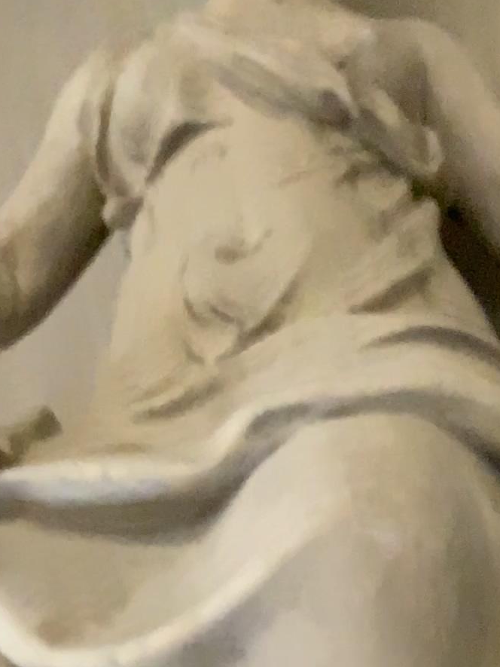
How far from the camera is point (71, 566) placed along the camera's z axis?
4.23 feet

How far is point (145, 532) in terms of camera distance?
135 cm

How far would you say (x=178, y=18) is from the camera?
2467 millimetres

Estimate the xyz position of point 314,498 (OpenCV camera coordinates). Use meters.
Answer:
(0.06, 0.15, 1.08)

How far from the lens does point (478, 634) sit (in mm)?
1084

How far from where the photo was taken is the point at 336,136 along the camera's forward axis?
6.94 ft

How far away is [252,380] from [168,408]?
17cm

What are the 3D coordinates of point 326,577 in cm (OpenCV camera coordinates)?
(7, 21, 103)

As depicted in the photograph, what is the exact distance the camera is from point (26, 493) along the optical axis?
1.45 meters

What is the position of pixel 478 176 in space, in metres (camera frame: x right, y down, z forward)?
(0.43, -0.29, 2.31)

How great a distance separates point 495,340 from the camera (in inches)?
91.8

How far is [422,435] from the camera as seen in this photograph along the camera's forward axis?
1.17 meters

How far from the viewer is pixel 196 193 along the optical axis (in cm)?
206
